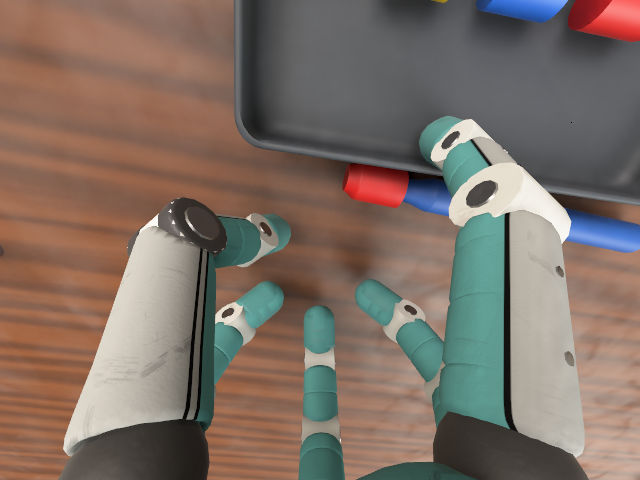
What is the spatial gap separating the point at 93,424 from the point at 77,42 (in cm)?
13.9

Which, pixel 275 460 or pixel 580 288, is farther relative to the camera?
pixel 275 460

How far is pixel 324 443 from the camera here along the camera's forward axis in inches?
4.40

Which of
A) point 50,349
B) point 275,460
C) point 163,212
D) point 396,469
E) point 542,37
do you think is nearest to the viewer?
point 396,469

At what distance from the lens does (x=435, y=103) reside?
10.6 cm

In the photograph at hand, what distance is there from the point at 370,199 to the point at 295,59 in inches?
2.47

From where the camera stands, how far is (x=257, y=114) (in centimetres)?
10.5

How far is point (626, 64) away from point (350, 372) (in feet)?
0.720

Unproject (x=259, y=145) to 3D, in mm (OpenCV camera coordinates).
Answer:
(-22, -35, 94)

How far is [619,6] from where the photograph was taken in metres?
0.080

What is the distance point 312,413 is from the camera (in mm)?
124

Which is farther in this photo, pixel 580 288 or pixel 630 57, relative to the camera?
pixel 580 288

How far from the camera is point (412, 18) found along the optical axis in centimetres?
9.3

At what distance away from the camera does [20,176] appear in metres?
0.125

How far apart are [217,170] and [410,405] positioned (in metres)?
0.237

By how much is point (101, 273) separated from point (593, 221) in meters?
0.266

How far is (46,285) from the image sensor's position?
6.12 inches

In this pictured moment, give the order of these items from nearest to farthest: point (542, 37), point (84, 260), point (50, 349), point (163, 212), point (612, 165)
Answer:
point (163, 212) < point (542, 37) < point (612, 165) < point (84, 260) < point (50, 349)

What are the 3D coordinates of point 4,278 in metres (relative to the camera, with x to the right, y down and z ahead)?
(-0.188, 0.023, 0.153)

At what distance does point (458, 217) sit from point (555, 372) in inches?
1.36

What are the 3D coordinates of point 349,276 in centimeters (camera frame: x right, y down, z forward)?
(1.8, 2.2, 15.6)

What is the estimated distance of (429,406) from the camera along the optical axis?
0.724ft
